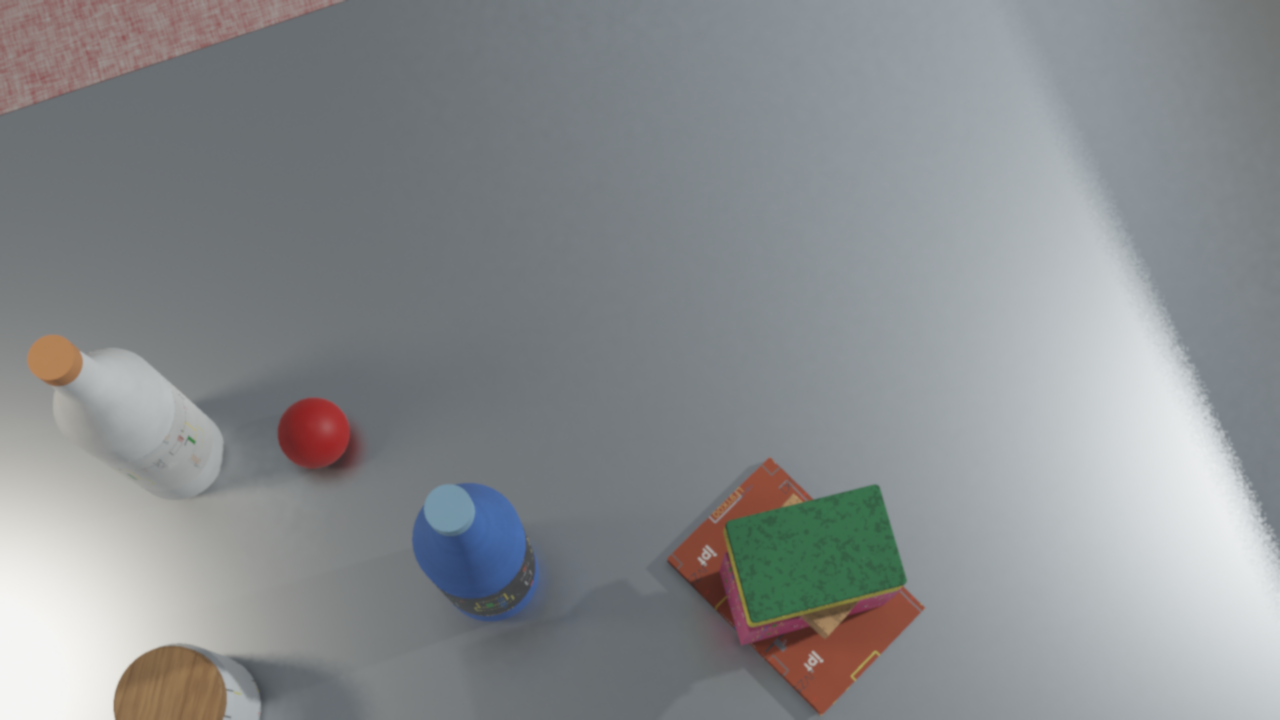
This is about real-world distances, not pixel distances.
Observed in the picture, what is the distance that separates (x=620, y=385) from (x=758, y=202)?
0.20 m

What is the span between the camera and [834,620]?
1.19m

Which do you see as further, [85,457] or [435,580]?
[85,457]

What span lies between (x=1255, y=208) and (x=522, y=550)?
2.296ft

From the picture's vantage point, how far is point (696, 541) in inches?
52.09

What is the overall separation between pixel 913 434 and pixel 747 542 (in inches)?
9.96

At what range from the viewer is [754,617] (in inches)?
45.42

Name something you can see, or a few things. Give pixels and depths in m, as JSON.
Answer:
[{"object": "ball", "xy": [313, 432], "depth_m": 1.306}]

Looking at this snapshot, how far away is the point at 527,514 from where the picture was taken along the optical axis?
134.5cm

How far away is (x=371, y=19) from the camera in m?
1.46

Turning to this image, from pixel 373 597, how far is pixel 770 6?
60.9 cm

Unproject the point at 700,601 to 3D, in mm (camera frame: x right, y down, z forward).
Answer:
(48, 192, 1327)

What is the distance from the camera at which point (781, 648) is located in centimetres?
130.1

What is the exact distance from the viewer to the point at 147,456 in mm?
1209

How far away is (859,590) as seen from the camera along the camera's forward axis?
1.16 m

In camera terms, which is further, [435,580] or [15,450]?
[15,450]

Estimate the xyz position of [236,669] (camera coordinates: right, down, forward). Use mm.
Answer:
(-305, 234, 1263)

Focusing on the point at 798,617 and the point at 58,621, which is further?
the point at 58,621
